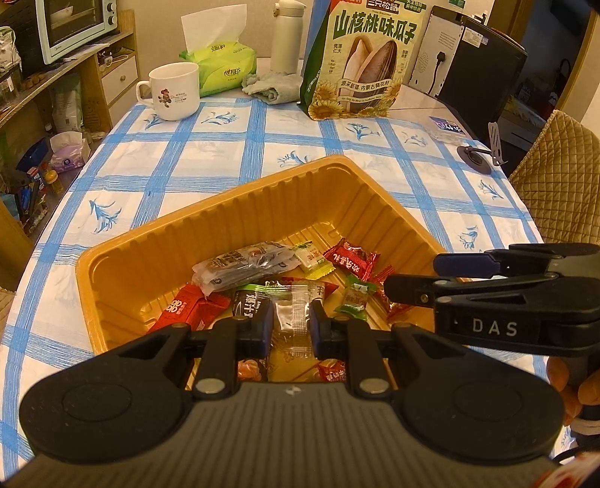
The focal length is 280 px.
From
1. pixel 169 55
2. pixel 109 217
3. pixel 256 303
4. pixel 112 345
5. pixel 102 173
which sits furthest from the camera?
pixel 169 55

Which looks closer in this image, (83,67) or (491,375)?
(491,375)

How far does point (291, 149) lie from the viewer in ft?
1.259

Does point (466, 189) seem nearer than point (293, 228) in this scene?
No

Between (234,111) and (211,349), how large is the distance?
44.7cm

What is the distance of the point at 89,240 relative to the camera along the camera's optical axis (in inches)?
9.89

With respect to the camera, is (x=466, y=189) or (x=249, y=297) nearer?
(x=249, y=297)

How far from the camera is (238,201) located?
0.752ft

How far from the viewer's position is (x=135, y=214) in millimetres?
282

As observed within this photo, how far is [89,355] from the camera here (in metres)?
0.182

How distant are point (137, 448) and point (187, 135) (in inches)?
16.50

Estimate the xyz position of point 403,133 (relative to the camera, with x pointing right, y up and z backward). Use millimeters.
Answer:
(207, 194, -471)

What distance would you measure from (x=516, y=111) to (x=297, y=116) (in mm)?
3283

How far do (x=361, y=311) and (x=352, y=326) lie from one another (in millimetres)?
148

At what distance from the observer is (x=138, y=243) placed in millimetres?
191

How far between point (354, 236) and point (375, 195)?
0.170ft

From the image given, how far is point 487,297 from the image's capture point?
0.315ft

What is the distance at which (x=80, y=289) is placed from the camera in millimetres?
155

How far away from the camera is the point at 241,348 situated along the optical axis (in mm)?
89

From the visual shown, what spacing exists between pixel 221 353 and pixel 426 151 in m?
0.491

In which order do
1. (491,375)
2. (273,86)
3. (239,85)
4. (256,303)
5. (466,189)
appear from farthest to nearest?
1. (239,85)
2. (273,86)
3. (466,189)
4. (256,303)
5. (491,375)

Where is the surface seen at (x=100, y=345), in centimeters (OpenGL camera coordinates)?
(-12.1, -6.8, -13.6)

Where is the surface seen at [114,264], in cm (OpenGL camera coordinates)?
(-13.9, -2.1, -18.5)
